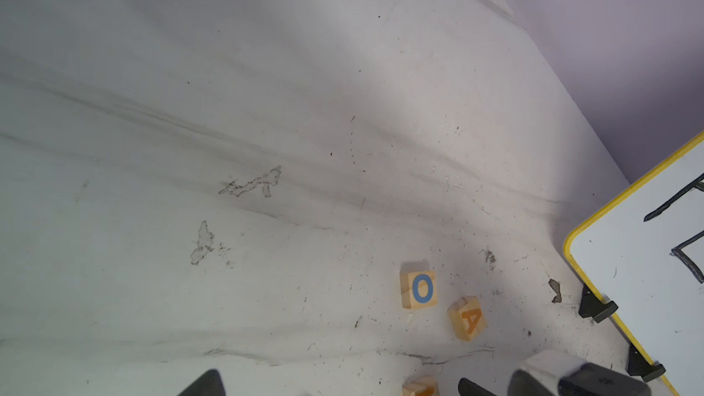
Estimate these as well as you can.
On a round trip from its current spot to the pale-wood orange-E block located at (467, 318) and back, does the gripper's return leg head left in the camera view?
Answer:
yes
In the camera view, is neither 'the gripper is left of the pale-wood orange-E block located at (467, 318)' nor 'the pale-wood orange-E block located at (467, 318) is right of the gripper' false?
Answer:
yes
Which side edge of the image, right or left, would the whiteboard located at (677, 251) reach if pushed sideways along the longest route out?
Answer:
left
